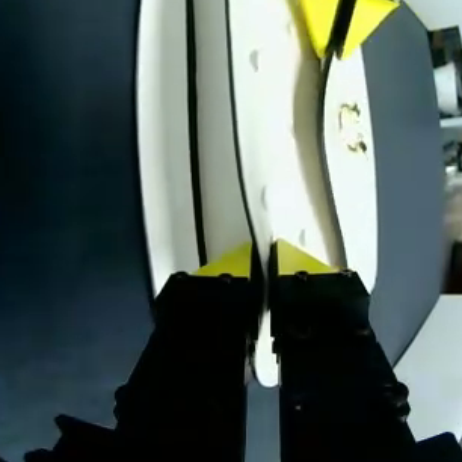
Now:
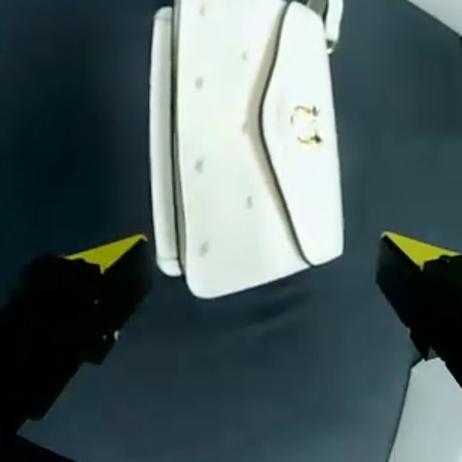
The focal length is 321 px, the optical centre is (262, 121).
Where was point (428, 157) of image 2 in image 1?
[405, 154]
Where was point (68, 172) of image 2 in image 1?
[12, 202]
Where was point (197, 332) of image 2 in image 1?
hidden
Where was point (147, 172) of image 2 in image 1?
[133, 194]
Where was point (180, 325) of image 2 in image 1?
hidden
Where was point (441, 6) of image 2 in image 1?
[417, 0]
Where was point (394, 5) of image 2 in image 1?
out of view
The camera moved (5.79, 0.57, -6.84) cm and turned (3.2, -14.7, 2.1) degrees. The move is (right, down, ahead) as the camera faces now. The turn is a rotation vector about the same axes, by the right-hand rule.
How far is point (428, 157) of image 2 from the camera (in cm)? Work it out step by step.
In image 1: (405, 154)
Lens distortion: too large to triangulate
Depth ~ 40.2 cm
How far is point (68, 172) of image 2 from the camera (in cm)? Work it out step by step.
In image 1: (12, 202)
Lens distortion: too large to triangulate
Depth ~ 17.7 cm
